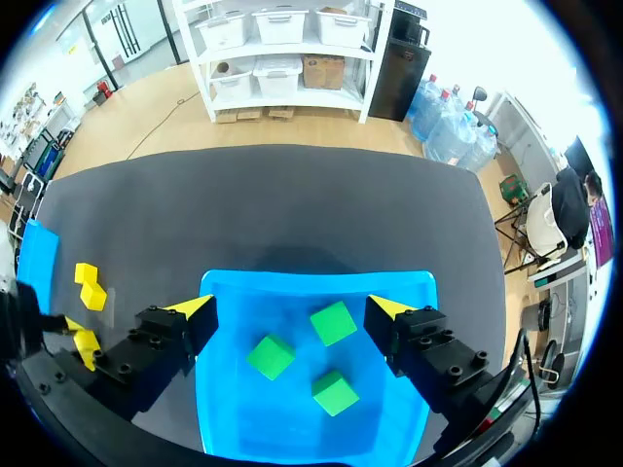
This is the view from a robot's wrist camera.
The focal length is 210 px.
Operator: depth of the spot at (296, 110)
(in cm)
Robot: Its depth is about 130.9 centimeters.
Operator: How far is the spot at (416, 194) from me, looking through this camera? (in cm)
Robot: 23.9 centimeters or so.
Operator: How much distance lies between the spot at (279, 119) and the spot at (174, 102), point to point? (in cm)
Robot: The distance is about 120.3 centimeters.
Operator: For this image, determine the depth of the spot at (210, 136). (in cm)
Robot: Around 123.1 centimeters.
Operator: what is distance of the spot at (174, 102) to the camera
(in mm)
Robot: 1468 millimeters or so.
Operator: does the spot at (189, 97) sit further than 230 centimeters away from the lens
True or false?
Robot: false
